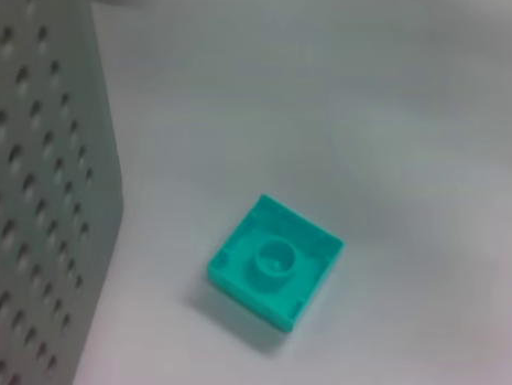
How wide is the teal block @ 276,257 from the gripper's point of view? ~31 mm
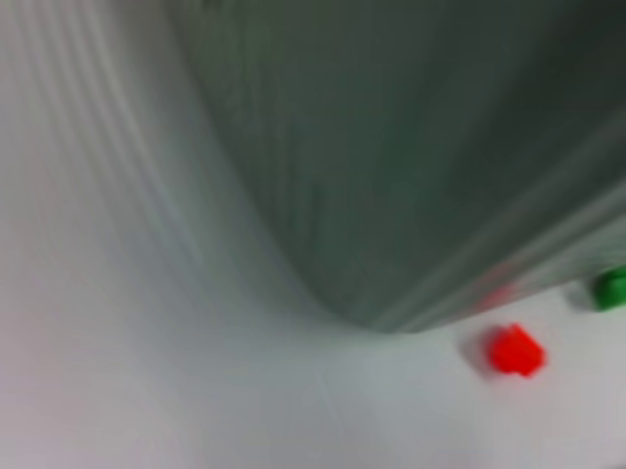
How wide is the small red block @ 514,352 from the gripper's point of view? ~18 mm
